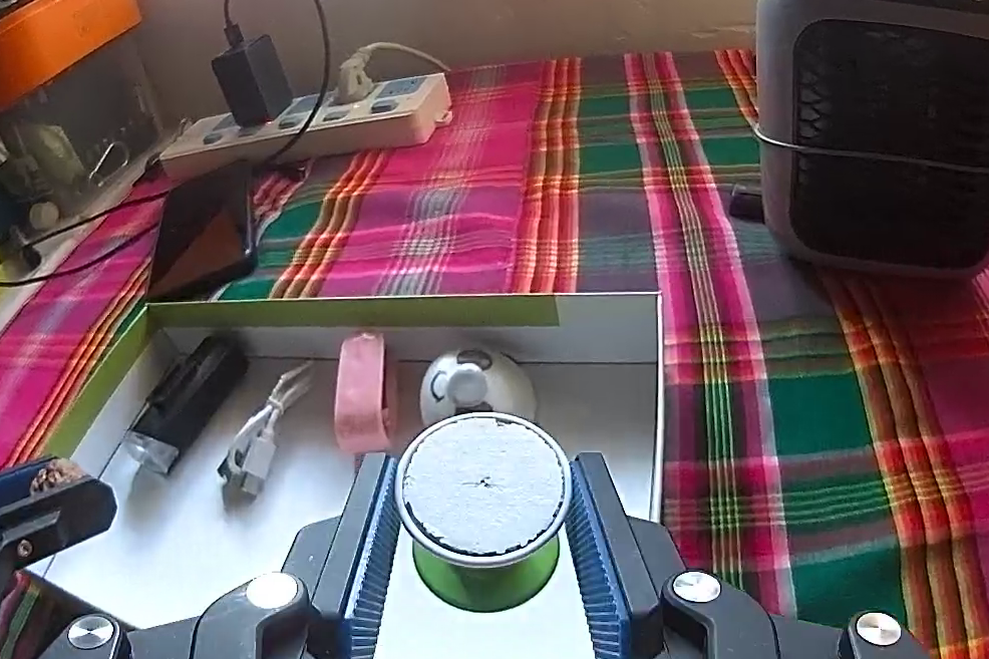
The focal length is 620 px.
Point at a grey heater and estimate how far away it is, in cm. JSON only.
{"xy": [893, 105], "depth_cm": 18.0}
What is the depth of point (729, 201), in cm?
30.1
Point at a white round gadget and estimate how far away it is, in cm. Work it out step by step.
Position in the image: (476, 386)
Edge pixels: (419, 388), (530, 382)
Span in pixels = √((530 − 419)² + (388 − 382)²) = 111 px
Actual span ≈ 4.0 cm
Depth = focal length × actual span ÷ span in pixels = 620 × 4.0 ÷ 111 = 22.3 cm
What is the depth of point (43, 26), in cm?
40.8
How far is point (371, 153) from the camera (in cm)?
42.2
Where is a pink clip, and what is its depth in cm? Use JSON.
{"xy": [366, 396], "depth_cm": 21.7}
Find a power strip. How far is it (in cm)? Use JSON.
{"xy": [321, 120], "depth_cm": 43.7}
